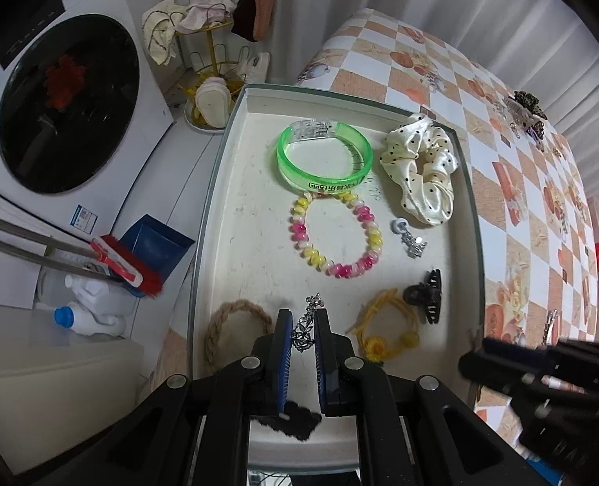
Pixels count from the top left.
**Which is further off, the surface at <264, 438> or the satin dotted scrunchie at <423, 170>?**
satin dotted scrunchie at <423, 170>

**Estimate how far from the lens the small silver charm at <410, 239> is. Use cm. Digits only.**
18.3

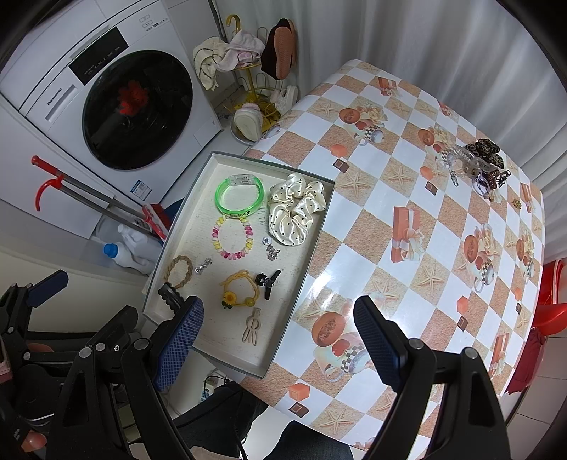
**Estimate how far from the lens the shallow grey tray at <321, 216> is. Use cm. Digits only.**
29.8

